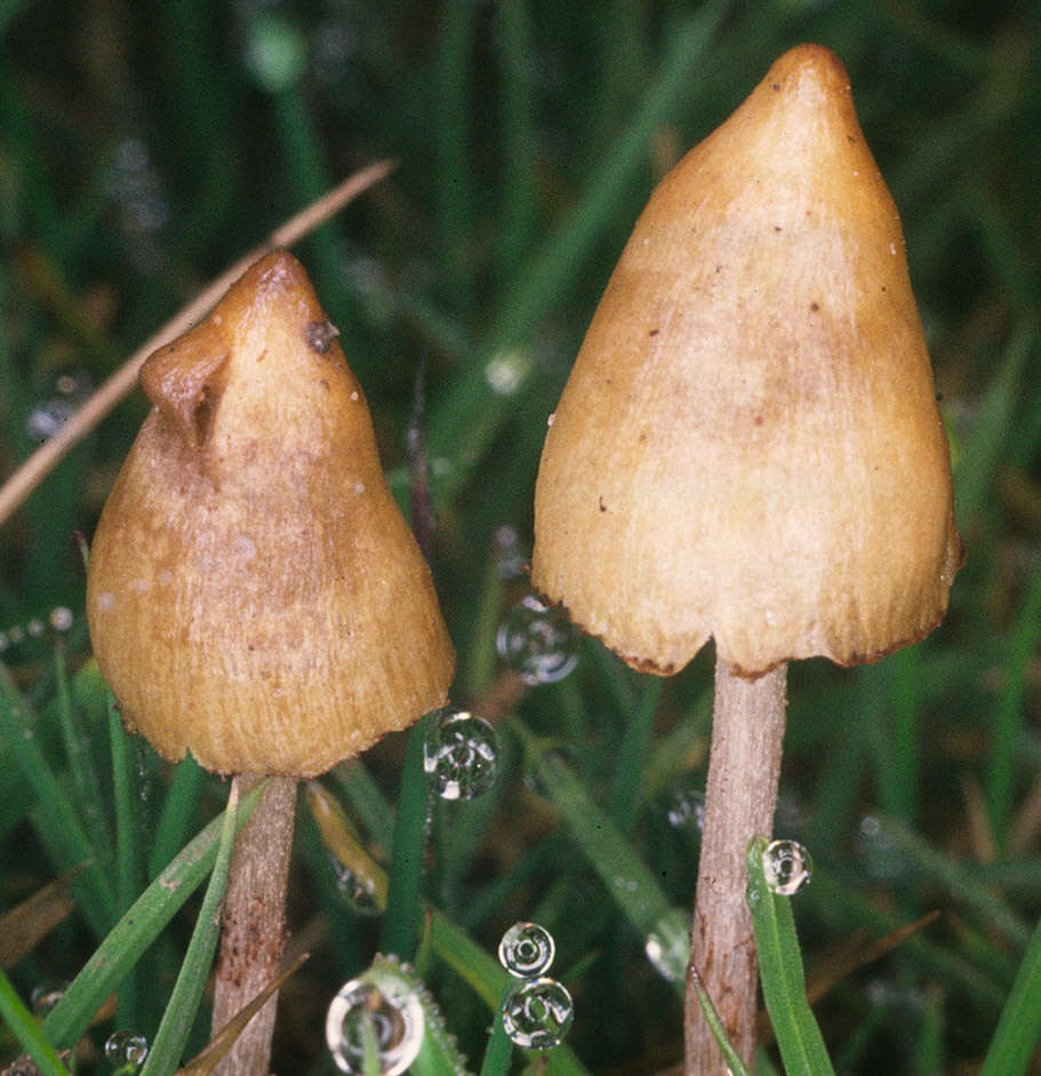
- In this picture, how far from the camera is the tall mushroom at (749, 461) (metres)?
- approximately 0.05 meters
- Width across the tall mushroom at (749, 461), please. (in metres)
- approximately 0.01 meters
